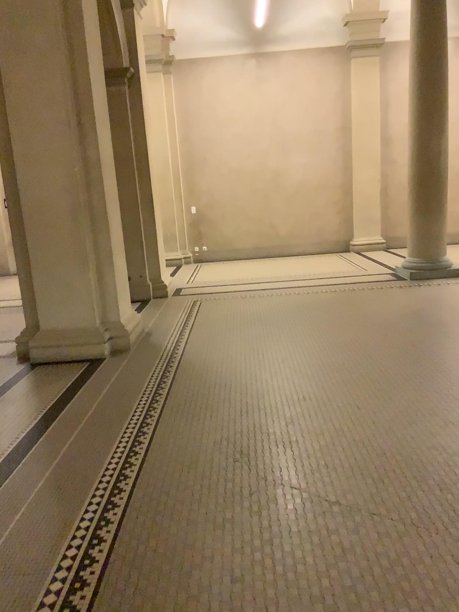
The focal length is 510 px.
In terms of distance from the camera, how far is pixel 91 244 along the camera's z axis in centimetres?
481

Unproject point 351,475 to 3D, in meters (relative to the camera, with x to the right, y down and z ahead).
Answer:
(0.60, 0.86, 2.47)

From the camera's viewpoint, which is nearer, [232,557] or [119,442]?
[232,557]

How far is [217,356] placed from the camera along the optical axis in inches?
175

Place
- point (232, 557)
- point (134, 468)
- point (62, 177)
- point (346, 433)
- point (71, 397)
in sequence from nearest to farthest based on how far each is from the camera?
point (232, 557), point (134, 468), point (346, 433), point (71, 397), point (62, 177)

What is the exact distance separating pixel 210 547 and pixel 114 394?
1.89 metres

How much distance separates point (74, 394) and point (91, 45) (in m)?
3.05

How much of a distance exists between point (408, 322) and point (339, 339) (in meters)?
0.77

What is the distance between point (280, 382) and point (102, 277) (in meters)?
2.10

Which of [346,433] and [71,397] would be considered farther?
[71,397]

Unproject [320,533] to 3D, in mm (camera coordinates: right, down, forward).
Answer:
(374, 951, 2070)

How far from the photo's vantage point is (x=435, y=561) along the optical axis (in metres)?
1.88

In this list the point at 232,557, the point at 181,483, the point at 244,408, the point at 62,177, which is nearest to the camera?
the point at 232,557

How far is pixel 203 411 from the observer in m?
3.35

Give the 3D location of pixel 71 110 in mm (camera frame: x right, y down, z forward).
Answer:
(-1397, -1687, 4535)

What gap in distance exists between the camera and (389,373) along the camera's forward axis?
3762 mm

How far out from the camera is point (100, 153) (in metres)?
4.70

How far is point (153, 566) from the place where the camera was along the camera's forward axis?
196cm

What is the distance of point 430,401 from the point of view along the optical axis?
10.6 ft

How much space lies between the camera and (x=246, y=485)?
2463 millimetres

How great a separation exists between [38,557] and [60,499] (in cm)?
40

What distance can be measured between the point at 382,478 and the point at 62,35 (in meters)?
4.31
